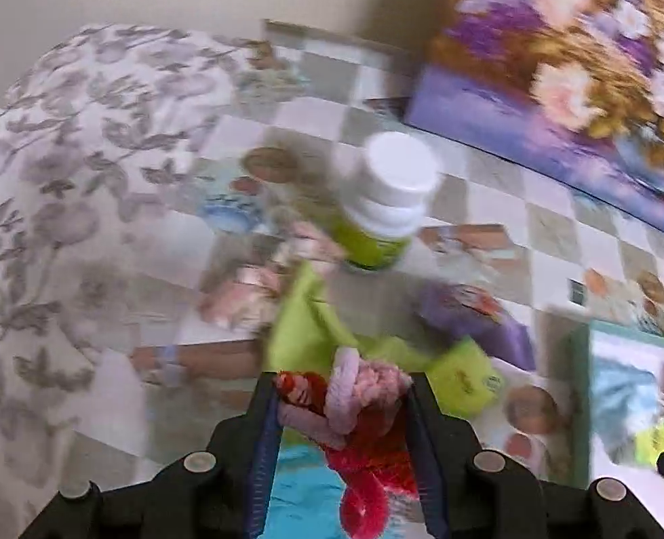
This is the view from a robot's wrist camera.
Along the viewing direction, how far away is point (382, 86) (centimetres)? Close to 43.0cm.
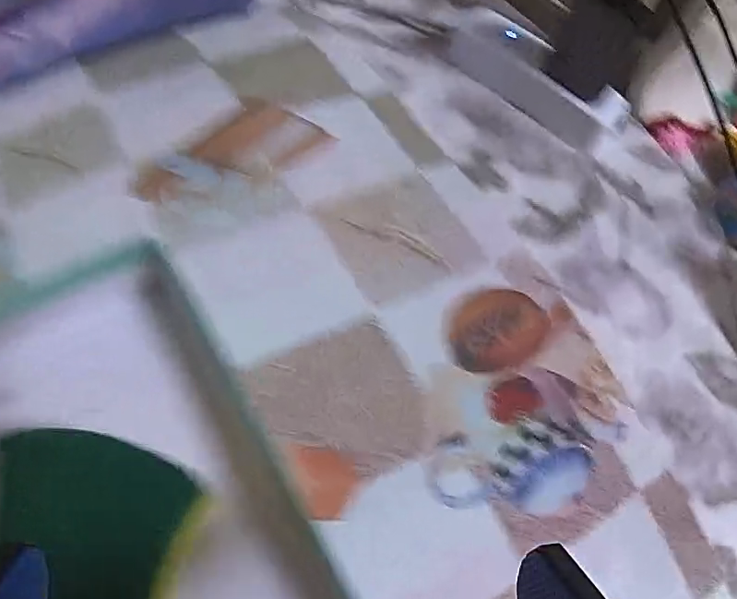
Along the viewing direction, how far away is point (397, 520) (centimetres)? Close to 19.3cm.
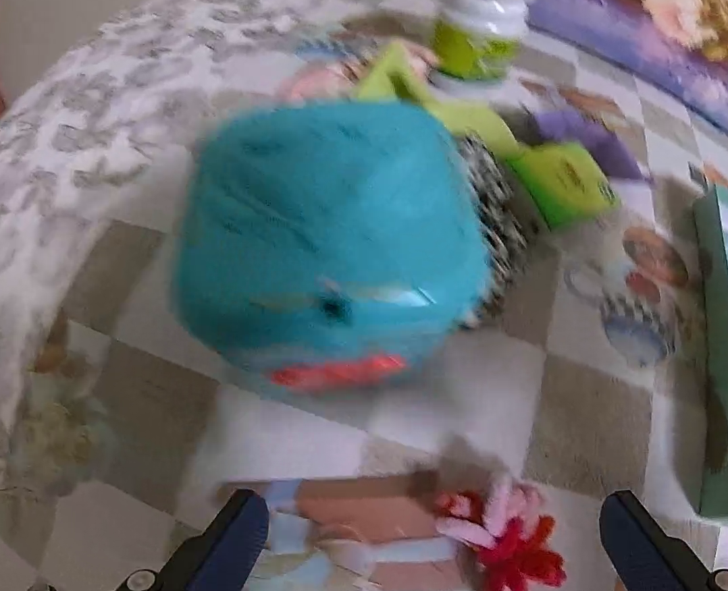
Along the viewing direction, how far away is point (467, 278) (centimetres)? Close to 9.7cm.
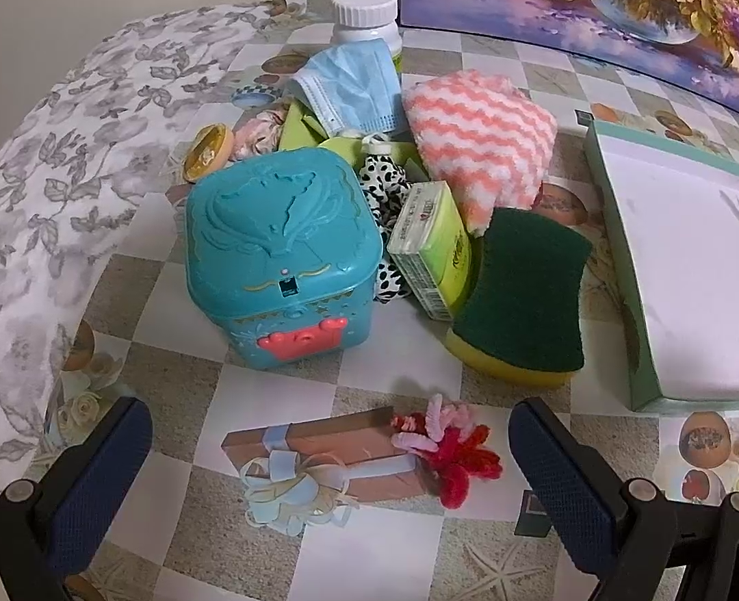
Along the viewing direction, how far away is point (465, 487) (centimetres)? Close to 17.6cm.
